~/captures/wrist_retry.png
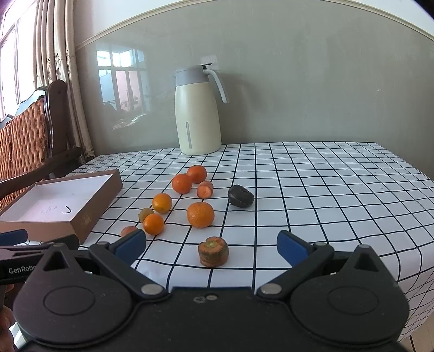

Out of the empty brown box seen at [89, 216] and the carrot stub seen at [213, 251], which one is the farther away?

the empty brown box

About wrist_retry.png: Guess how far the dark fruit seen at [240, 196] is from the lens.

0.316 m

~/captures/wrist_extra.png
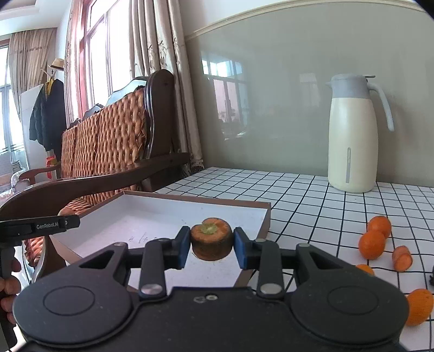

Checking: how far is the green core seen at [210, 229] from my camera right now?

0.125 m

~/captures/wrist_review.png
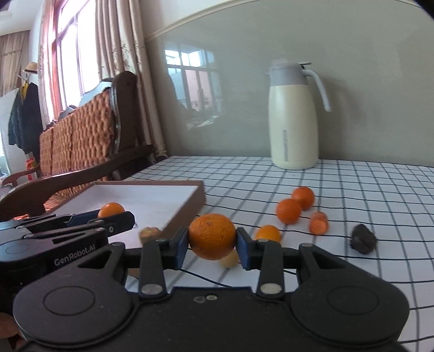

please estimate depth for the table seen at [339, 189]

0.360 m

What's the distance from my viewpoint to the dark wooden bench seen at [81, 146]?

0.869 m

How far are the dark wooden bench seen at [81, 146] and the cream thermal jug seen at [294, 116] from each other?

0.969 m

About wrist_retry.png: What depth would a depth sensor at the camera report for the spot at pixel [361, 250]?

0.069 m

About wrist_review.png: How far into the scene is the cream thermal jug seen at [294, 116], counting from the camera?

0.442 m

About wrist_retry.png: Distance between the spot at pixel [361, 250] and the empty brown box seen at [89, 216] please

0.368 m

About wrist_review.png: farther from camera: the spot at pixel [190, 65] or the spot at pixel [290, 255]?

the spot at pixel [190, 65]

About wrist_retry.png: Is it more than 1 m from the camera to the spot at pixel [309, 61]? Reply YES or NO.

NO

